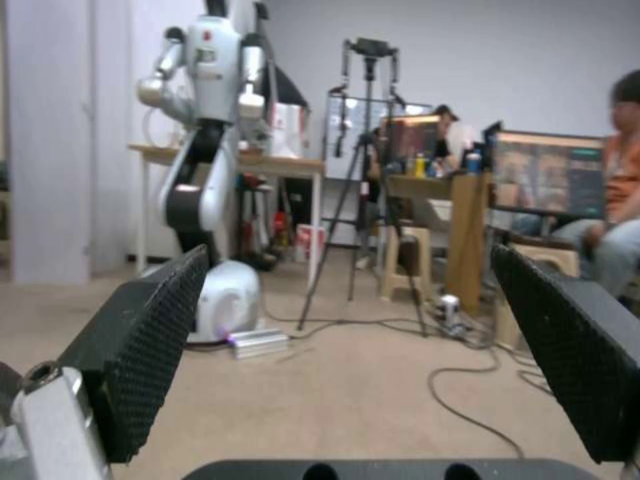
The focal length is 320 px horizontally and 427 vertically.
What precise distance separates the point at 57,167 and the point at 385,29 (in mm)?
3823

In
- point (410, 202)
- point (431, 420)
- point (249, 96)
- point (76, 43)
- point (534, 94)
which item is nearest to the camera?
point (431, 420)

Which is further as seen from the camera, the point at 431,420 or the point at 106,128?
the point at 106,128

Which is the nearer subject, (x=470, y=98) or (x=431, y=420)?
(x=431, y=420)

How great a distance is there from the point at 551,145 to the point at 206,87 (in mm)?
1793

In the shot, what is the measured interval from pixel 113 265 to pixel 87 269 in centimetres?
41.4

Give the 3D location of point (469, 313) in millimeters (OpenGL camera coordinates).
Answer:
(950, -354, -2131)

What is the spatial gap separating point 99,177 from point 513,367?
2533mm

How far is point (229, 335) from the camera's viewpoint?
1.363m

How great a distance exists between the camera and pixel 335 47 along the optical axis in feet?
14.190

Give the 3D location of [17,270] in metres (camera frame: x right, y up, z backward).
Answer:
(-1.731, -0.126, -1.834)

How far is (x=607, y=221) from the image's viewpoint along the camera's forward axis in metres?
1.812

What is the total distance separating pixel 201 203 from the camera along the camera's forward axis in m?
1.320

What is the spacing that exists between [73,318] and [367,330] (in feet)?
4.534

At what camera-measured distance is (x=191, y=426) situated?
0.888m

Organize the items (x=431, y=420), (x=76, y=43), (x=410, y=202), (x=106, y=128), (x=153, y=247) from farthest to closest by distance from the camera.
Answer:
1. (x=410, y=202)
2. (x=153, y=247)
3. (x=106, y=128)
4. (x=76, y=43)
5. (x=431, y=420)

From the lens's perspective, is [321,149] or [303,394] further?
[321,149]

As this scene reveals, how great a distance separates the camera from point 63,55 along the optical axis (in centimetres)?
183.1

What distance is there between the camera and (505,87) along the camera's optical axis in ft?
14.286

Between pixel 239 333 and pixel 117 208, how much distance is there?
153.9 centimetres

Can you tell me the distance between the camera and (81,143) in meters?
1.893

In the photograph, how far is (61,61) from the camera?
1833mm

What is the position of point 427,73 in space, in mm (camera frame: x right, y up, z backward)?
(1374, 1672, -4350)
